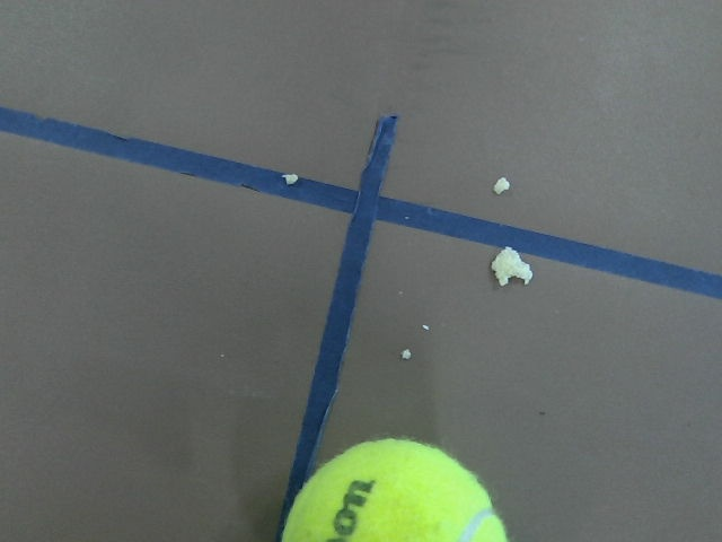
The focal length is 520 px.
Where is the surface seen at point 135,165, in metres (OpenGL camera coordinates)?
(-0.090, 0.043, -0.209)

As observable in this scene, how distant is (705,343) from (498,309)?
87 millimetres

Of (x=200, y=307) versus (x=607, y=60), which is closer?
(x=200, y=307)

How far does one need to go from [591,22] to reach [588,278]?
117 mm

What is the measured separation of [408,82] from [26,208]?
161 mm

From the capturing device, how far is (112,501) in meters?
0.188

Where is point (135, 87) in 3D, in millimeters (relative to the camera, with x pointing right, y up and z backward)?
(-92, 76, -214)

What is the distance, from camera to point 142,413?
0.637ft

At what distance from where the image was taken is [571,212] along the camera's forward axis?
0.220 metres

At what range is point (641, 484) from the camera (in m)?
0.203

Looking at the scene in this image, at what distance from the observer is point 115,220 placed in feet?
0.672

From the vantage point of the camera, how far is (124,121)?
0.211 meters

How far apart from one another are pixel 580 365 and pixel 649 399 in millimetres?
31

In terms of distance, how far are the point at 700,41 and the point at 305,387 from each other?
23.4 cm

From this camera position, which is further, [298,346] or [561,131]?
[561,131]

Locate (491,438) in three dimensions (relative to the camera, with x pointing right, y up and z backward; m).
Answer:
(0.050, -0.063, -0.202)

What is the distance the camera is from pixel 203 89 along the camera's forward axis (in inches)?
8.49

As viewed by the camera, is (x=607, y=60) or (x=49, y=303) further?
(x=607, y=60)

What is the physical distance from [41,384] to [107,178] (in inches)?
3.21

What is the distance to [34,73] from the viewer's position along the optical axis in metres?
0.211

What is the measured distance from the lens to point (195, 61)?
0.713ft
